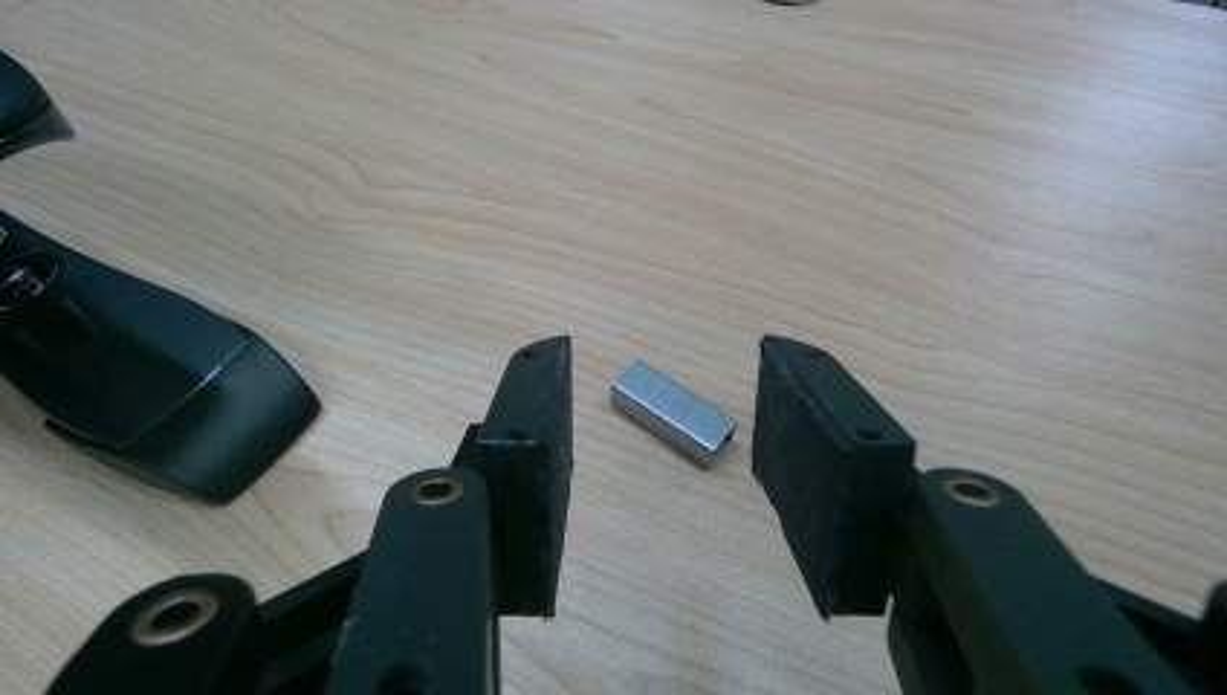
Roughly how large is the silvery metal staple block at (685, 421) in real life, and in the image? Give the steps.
Physical size ≈ 3.5 cm
Endpoints: (619, 377), (723, 446)
Size in the image = sqrt((723 - 619)^2 + (446 - 377)^2) = 125 px
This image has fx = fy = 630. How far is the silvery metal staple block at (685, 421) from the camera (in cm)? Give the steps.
Depth = focal length * physical size / size in the image = 630 * 3.5 / 125 = 17.6 cm
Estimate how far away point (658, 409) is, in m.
0.174
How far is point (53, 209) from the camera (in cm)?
24.2
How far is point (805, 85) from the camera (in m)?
0.303
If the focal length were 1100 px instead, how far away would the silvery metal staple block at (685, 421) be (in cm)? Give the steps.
Depth = focal length * physical size / size in the image = 1100 * 3.5 / 125 = 30.8 cm
